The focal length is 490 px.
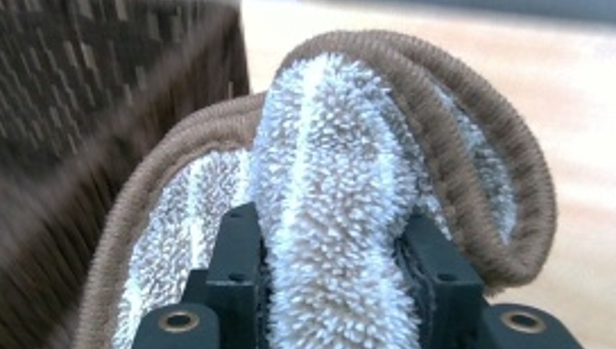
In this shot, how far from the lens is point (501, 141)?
11.5 centimetres

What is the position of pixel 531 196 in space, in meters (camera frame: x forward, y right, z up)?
(0.117, 0.051, -0.005)

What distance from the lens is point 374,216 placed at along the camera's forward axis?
8.6cm

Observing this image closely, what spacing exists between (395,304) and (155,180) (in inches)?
4.01

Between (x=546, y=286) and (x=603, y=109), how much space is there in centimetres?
15.0

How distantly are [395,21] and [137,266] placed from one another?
13.60 inches

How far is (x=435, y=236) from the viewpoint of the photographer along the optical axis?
8.9 cm

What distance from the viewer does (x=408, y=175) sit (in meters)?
0.094

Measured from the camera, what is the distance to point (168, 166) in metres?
0.159

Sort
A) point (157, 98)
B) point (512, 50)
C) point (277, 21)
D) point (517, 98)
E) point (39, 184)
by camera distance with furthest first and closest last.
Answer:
point (277, 21) → point (512, 50) → point (517, 98) → point (39, 184) → point (157, 98)

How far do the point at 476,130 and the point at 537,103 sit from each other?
0.810ft

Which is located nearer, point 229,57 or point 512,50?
point 229,57

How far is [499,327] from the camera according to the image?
69 mm

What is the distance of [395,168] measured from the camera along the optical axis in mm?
92

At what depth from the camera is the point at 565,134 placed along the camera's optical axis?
30.8 cm

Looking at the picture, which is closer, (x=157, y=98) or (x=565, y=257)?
(x=157, y=98)

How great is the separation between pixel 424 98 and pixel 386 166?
16 mm

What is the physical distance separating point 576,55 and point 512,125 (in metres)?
0.304

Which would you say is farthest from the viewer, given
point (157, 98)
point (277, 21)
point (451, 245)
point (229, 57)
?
point (277, 21)

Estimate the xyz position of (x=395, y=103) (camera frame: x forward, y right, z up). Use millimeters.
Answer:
(97, 17, 14)

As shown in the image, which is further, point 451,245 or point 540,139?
point 540,139

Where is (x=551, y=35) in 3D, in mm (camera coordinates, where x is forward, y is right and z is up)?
(392, 183, 105)

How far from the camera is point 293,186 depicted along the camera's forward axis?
8.8 centimetres
